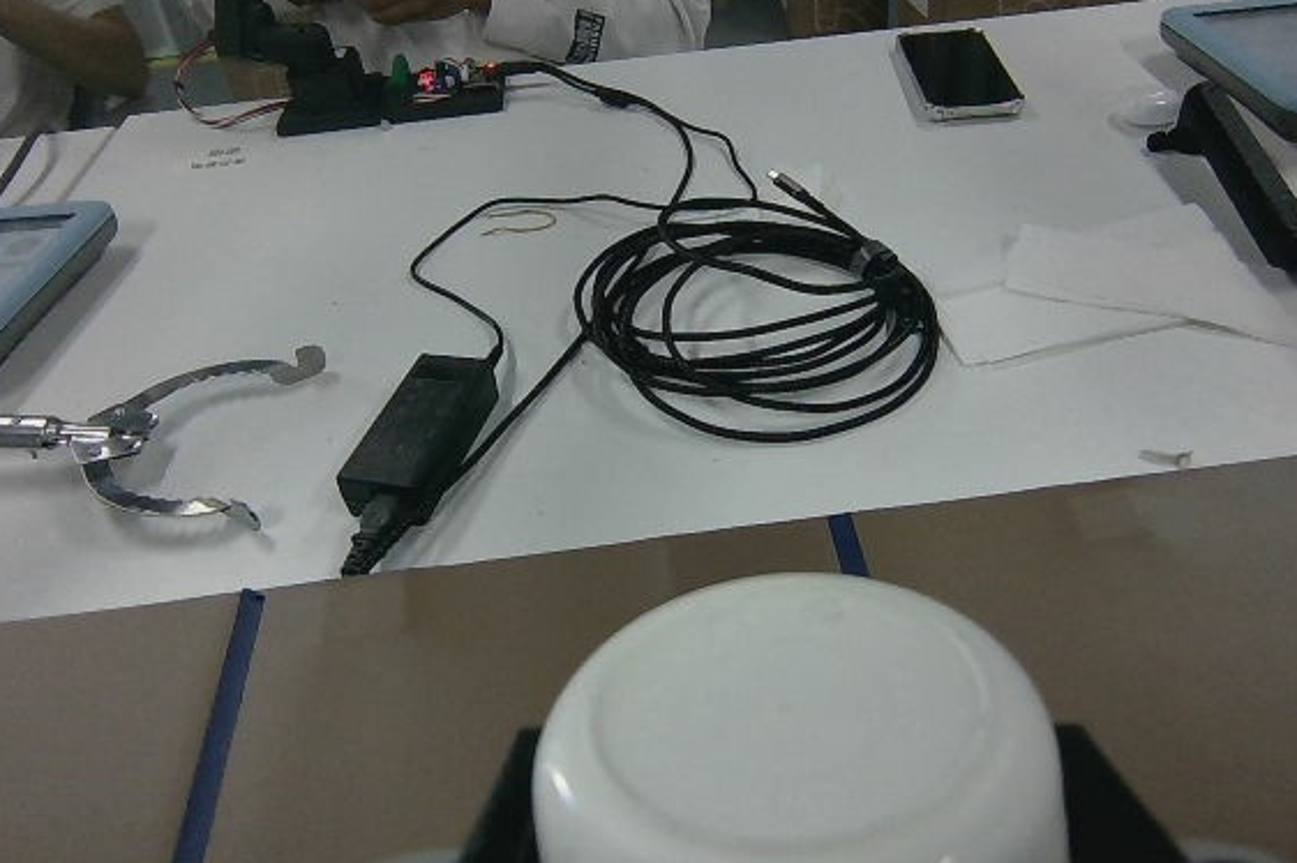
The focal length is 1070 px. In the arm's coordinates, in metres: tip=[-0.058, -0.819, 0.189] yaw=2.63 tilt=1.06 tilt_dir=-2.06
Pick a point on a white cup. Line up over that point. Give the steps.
White cup: pixel (792, 758)
Where the gripper would land: (796, 776)
Offset right in the image ≈ 0.000 m
Offset up in the image ≈ -0.028 m
Image right, in the arm's axes = (cos(yaw), sin(yaw)) = (cos(2.63), sin(2.63)) = (-0.872, 0.490)
Image up, in the arm's axes = (-sin(yaw), cos(yaw)) = (-0.490, -0.872)
Move = offset right × image right + offset up × image up = 0.000 × (-0.872, 0.490) + (-0.028) × (-0.490, -0.872) = (0.014, 0.024) m
New position = tip + move = (-0.058, -0.819) + (0.014, 0.024) = (-0.044, -0.795) m
Distance to move = √(0.014² + 0.024²) = 0.028 m
Lined up before the move (within 0.02 m)? 0.028 ≥ 0.02, so no
